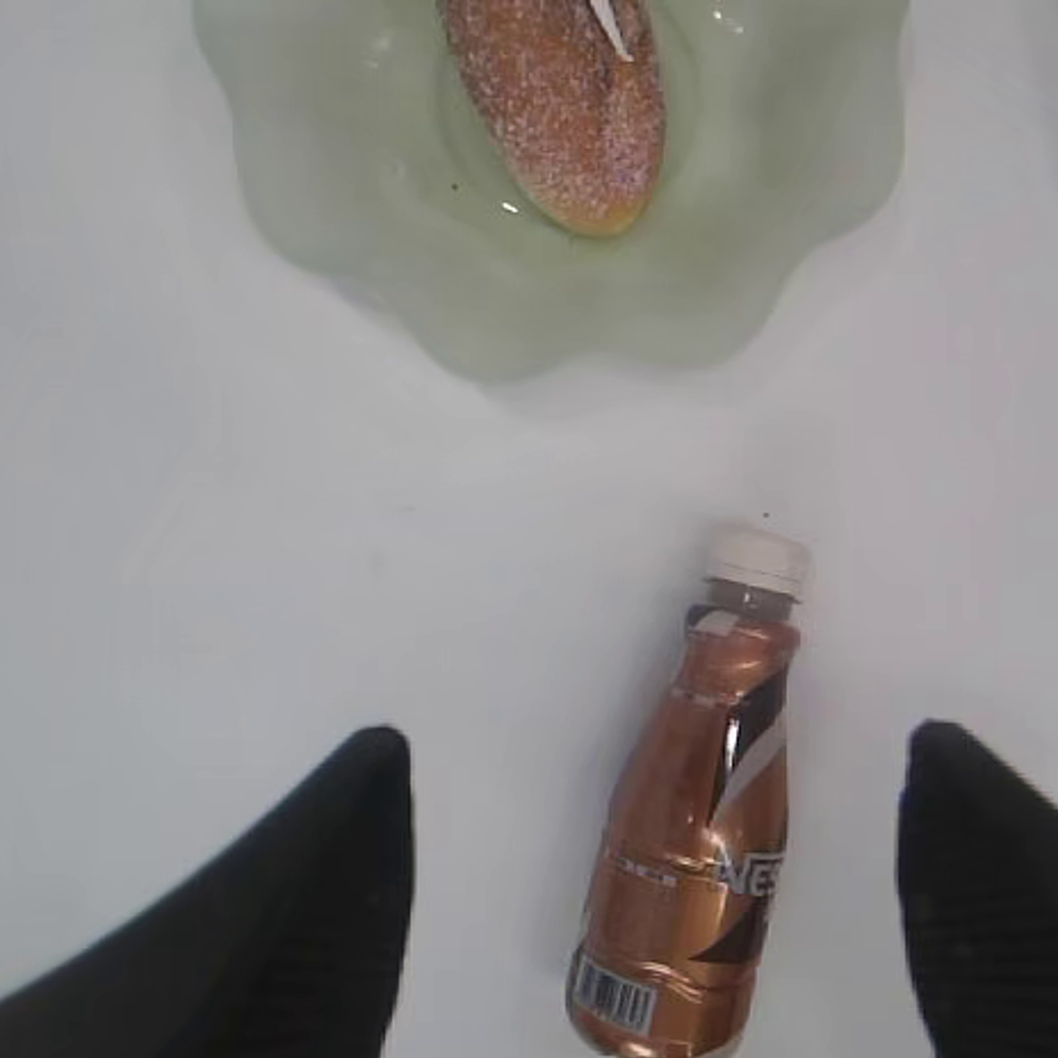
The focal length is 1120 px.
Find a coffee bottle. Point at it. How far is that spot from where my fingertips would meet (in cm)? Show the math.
Where the fingertips would meet: pixel (656, 806), depth ≈ 12.0 cm
Coffee bottle: pixel (692, 856), depth ≈ 33.5 cm
Forward = object depth − fingertip depth = 33.5 − 12.0 = 21.5 cm
Right of the fingertips ≈ 1.5 cm
Down from the fingertips ≈ 7.1 cm
Total distance = √(forward² + right² + down²) = √(21.5² + 1.5² + 7.1²) = 22.7 cm
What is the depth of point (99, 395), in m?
0.390
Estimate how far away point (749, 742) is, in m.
0.344
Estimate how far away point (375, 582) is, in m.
0.391
